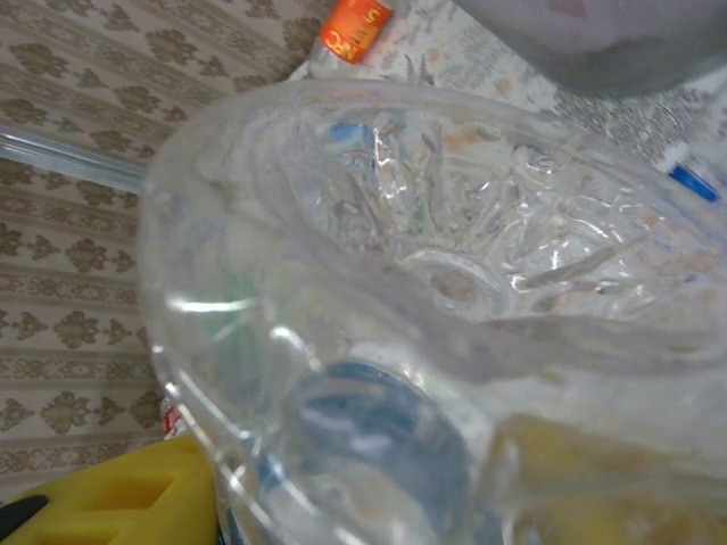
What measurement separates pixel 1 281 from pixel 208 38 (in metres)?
0.527

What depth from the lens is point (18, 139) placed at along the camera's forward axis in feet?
2.592

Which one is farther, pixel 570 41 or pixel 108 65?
pixel 108 65

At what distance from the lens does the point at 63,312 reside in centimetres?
78.5

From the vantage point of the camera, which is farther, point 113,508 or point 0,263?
point 0,263

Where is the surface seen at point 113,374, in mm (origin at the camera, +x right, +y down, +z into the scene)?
(-458, 187, 811)

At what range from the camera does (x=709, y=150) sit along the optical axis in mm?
278

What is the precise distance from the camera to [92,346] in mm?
801

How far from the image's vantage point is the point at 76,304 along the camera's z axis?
80.2 centimetres

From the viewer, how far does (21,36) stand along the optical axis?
613 millimetres

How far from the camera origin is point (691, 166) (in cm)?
26.0

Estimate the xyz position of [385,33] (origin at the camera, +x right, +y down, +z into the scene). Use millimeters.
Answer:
(26, -292, 539)

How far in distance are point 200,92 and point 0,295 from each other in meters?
0.470

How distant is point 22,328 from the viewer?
73.6 centimetres

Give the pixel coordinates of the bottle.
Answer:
(432, 283)

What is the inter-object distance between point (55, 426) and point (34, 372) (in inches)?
3.72

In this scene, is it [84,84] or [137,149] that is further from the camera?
[137,149]

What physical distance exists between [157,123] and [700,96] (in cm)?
80.1
